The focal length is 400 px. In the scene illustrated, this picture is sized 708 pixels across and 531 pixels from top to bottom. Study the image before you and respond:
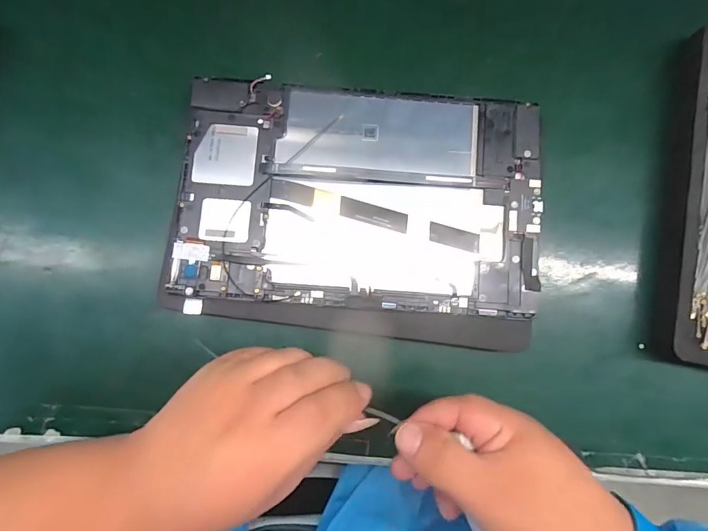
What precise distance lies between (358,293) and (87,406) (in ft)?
0.659

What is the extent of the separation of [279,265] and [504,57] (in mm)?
236

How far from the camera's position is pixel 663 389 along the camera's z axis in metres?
0.274

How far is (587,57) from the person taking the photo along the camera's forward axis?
29.8cm

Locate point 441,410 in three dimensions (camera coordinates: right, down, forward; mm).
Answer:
(46, 76, 209)

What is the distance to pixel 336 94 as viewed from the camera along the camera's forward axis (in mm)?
276

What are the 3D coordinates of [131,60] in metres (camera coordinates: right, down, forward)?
(-0.159, -0.147, 0.285)

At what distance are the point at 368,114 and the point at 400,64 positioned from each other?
0.069 meters

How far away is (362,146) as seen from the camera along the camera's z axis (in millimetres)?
271

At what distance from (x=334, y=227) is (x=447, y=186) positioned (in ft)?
0.268

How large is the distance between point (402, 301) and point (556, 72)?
0.709 ft

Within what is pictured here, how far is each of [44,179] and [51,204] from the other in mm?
18

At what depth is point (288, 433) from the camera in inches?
7.06

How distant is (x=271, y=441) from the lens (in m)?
0.178

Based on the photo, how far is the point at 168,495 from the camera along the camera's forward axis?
0.572 ft

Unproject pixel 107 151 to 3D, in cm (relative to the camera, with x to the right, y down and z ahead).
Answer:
(-17.3, -8.1, 28.2)

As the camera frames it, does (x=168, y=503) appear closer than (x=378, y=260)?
Yes

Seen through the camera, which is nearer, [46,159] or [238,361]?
[238,361]

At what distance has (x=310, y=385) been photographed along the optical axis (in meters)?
0.195

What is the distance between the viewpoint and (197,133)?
0.886 ft
